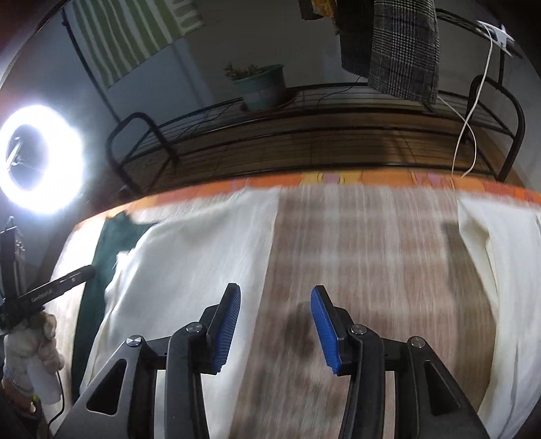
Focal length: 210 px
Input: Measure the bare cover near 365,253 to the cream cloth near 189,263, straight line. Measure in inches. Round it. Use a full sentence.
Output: The cream cloth near 189,263 lies at a distance from the bare cover near 365,253 of about 6 inches.
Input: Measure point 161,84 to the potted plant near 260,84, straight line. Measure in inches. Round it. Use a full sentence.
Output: The potted plant near 260,84 lies at a distance from point 161,84 of about 37 inches.
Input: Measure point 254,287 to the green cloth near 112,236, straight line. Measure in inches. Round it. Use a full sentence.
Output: The green cloth near 112,236 lies at a distance from point 254,287 of about 9 inches.
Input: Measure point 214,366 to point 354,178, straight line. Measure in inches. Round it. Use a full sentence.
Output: Point 354,178 lies at a distance from point 214,366 of about 7 inches.
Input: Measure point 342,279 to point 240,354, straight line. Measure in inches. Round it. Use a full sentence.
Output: Point 240,354 lies at a distance from point 342,279 of about 3 inches.
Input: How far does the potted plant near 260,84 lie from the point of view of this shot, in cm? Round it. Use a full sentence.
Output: The potted plant near 260,84 has a depth from the camera of 45 centimetres.
